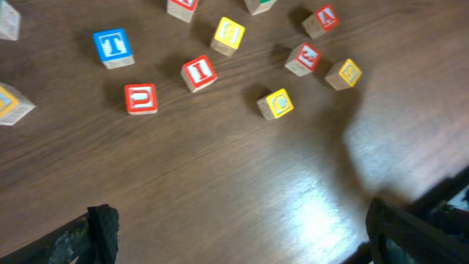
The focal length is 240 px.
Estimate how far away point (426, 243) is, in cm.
6.2
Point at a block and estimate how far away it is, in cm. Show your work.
Location: (111, 41)
Edges: (98, 52), (129, 44)
Apparent size = sqrt((129 - 98)**2 + (52 - 44)**2) = 32 px
Physical size ~ 3.2 cm
Distance = focal length * physical size / apparent size = 240 * 3.2 / 32 = 24.0 cm
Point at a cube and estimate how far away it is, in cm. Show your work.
Location: (305, 56)
Edges: (292, 52), (314, 68)
Apparent size = sqrt((314 - 292)**2 + (68 - 52)**2) = 27 px
Physical size ~ 3.7 cm
Distance = focal length * physical size / apparent size = 240 * 3.7 / 27 = 32.9 cm
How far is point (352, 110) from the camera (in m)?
0.380
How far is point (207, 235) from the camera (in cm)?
30.6
